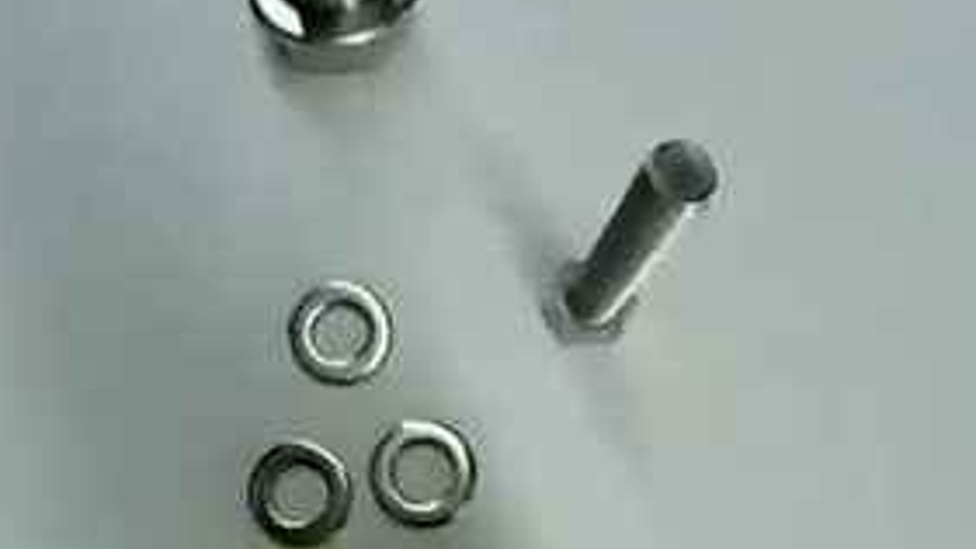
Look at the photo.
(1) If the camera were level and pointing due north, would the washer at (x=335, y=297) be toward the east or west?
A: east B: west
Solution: B
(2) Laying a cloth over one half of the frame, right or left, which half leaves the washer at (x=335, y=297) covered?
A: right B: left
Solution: B
